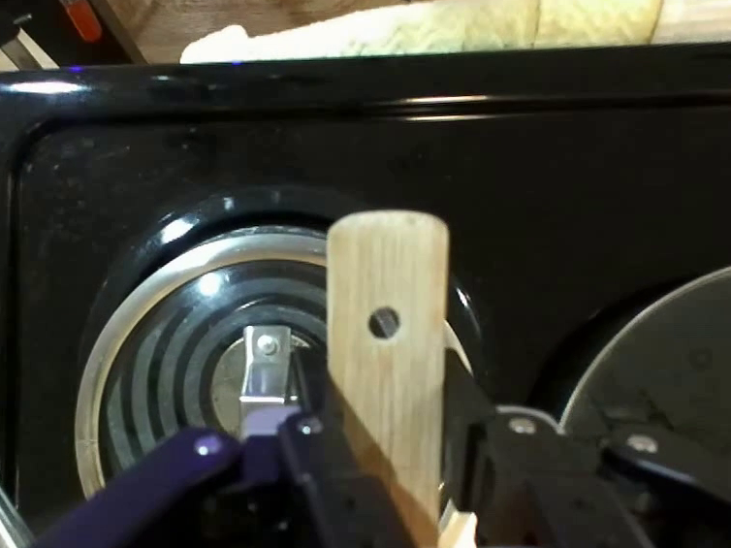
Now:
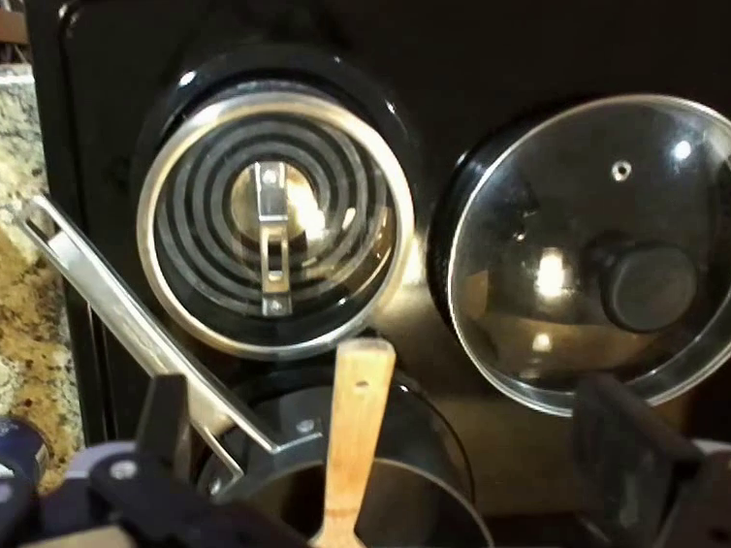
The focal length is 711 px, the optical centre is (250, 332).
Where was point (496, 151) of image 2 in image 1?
[608, 331]
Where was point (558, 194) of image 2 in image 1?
[717, 397]
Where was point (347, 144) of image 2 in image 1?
hidden
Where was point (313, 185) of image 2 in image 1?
hidden
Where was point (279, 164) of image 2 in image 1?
[282, 331]
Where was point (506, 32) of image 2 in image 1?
[605, 179]
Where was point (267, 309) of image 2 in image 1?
out of view
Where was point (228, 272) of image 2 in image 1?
hidden
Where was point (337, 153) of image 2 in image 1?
hidden
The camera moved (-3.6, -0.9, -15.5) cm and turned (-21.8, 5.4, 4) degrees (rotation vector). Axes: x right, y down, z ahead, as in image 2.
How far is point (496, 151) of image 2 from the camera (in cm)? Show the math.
Match in image 1: (608, 331)
Lens distortion: small
Corrected for the turn = (608, 331) rotated by (21.8, -5.4, -4) degrees = (542, 28)
Parallax in y = 28 - 151 = -123 px
Pixels from centre = 28 - 332 = -304 px
Depth = (focal length * move down - pixels from centre * move ahead) / parallax = (711 * (-0.9) - (-304) * (-15.5)) / (-123) = (-639.9 - 4712) / (-123) = -5351.9 / (-123) = 43.5 cm
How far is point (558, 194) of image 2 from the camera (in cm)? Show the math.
Match in image 1: (717, 397)
Lens distortion: small
Corrected for the turn = (717, 397) rotated by (21.8, -5.4, -4) degrees = (639, 93)
Parallax in y = 93 - 194 = -101 px
Pixels from centre = 93 - 332 = -239 px
Depth = (focal length * move down - pixels from centre * move ahead) / parallax = (711 * (-0.9) - (-239) * (-15.5)) / (-101) = (-639.9 - 3704.5) / (-101) = -4344.4 / (-101) = 43.0 cm
